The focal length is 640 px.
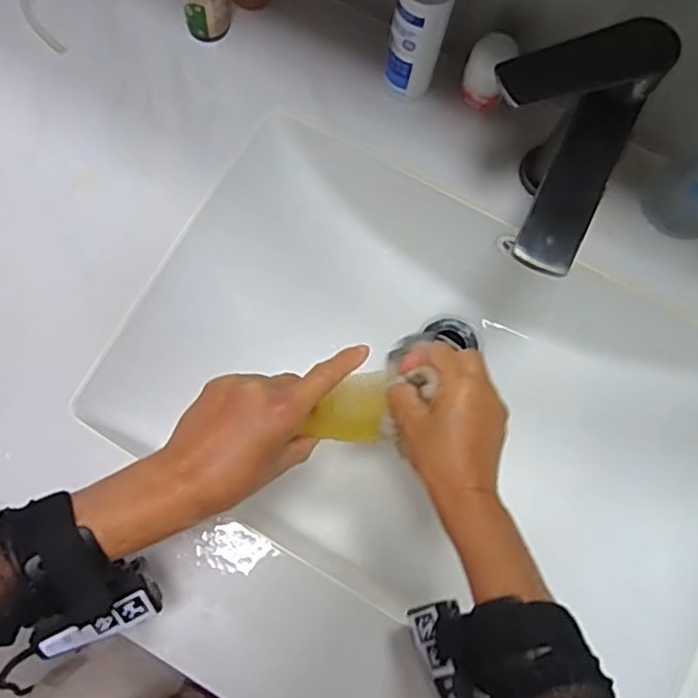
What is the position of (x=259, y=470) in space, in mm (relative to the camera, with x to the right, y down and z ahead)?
(-54, 72, 375)

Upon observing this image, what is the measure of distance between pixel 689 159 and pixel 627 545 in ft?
1.02

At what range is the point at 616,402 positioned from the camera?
603 millimetres

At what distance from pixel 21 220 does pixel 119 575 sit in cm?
31.1

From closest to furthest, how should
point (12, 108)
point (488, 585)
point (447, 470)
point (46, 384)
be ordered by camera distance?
point (488, 585) → point (447, 470) → point (46, 384) → point (12, 108)

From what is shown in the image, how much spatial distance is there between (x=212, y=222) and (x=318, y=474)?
250 mm

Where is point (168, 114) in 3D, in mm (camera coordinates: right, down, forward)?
(-156, -202, 538)

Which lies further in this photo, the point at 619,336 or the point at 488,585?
the point at 619,336

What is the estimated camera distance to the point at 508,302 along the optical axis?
64.8cm

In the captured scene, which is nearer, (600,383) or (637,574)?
(637,574)

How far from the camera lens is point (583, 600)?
55.0 cm

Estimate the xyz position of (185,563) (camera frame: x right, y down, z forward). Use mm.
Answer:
(-116, 151, 443)

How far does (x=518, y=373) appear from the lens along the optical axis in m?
0.66

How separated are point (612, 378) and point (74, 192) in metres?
0.51

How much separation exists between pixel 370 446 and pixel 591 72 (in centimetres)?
36.0

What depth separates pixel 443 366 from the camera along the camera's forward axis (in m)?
0.44

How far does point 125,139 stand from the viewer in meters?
0.53

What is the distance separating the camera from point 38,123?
1.730ft

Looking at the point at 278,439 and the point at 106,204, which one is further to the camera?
the point at 106,204

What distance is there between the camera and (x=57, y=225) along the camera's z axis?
0.51 m

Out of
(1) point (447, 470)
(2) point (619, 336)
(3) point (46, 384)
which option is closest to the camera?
(1) point (447, 470)

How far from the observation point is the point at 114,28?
553 mm

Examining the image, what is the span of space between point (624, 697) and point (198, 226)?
486 mm
